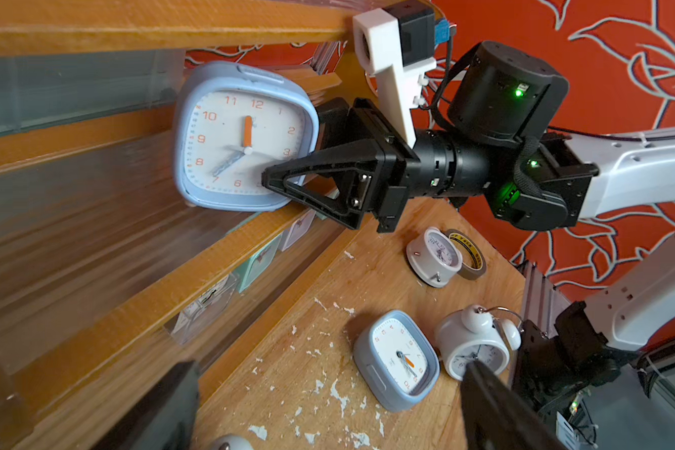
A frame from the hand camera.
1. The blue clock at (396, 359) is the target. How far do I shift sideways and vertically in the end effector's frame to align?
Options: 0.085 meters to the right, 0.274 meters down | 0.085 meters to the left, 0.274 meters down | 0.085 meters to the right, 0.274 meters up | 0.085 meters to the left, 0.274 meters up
0.085 meters to the right, 0.274 meters down
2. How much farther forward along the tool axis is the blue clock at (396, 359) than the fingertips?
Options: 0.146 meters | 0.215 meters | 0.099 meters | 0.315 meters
0.215 meters
